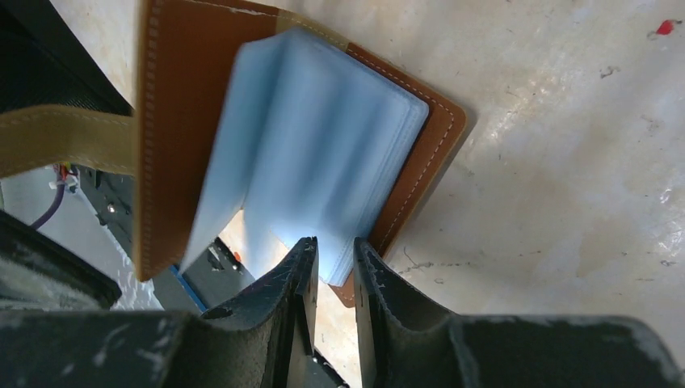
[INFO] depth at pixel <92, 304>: 3.8 in
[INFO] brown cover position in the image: <174, 97>
